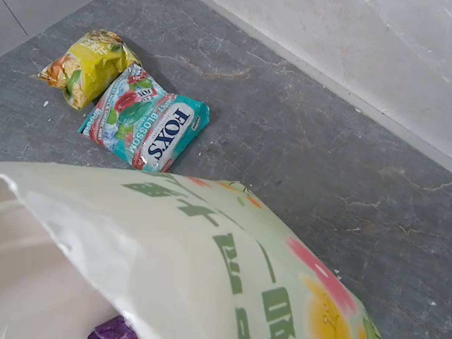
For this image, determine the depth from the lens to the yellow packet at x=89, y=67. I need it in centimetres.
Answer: 41.7
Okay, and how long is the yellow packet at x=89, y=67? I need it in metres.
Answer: 0.111
